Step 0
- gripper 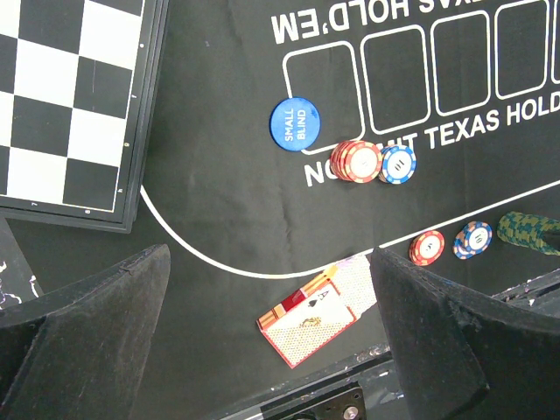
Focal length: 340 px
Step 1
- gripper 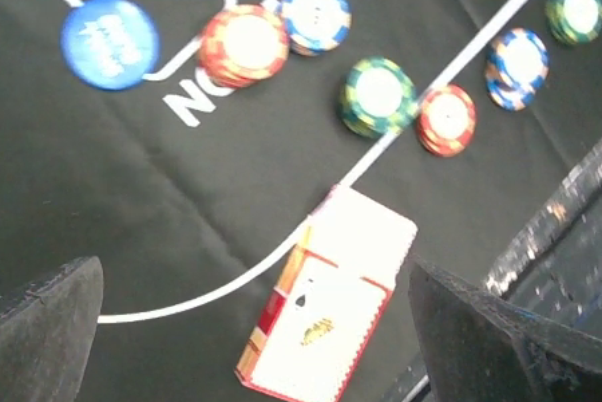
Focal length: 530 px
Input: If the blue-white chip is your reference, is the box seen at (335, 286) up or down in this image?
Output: Down.
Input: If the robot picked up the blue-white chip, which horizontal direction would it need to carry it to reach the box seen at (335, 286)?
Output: Right.
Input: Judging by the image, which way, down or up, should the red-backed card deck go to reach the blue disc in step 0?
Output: Up.
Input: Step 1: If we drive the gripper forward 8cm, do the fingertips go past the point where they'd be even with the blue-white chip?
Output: No.
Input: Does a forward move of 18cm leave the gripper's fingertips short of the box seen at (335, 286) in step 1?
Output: No.
